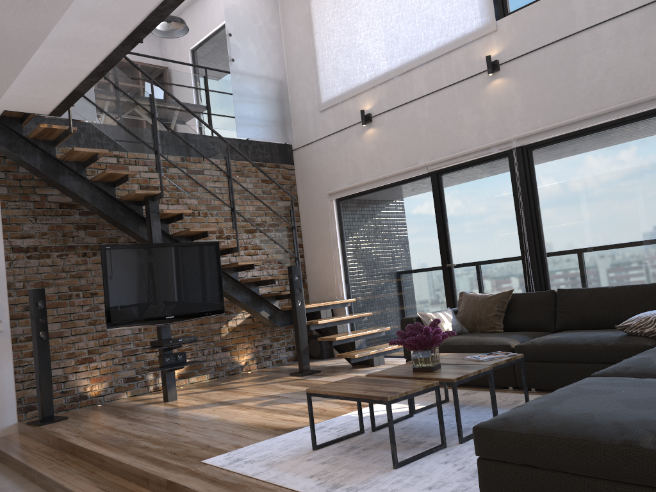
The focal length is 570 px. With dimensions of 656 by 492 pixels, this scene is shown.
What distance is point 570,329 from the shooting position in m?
4.55

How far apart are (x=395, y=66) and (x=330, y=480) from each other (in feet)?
16.4

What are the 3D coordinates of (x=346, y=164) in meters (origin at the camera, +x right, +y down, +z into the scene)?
(0.23, -1.13, 7.14)

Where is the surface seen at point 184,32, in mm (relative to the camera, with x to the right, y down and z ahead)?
(-2067, -3211, 8202)

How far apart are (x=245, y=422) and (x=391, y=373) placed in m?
1.34

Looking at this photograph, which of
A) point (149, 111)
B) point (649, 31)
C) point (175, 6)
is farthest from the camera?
point (149, 111)

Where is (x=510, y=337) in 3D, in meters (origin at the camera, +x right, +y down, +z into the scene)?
(1.44, 0.65, 4.46)

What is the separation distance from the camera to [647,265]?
185 inches

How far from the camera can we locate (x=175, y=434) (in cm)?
407

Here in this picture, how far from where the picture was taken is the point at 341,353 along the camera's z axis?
6.61m

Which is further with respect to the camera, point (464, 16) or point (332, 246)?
point (332, 246)

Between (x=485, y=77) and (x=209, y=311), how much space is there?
3.61 meters

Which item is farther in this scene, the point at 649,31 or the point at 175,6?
the point at 649,31

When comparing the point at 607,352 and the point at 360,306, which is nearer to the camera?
the point at 607,352

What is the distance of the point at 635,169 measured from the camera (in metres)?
4.73

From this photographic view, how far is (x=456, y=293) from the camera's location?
6.10 m

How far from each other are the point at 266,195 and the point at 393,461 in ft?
13.2

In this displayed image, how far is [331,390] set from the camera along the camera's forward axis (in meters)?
3.13

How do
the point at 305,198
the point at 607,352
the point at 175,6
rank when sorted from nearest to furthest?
the point at 175,6, the point at 607,352, the point at 305,198

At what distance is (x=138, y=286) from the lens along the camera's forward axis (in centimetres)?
523

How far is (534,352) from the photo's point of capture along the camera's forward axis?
4059mm

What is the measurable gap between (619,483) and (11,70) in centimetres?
326

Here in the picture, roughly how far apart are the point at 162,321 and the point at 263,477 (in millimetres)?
2819
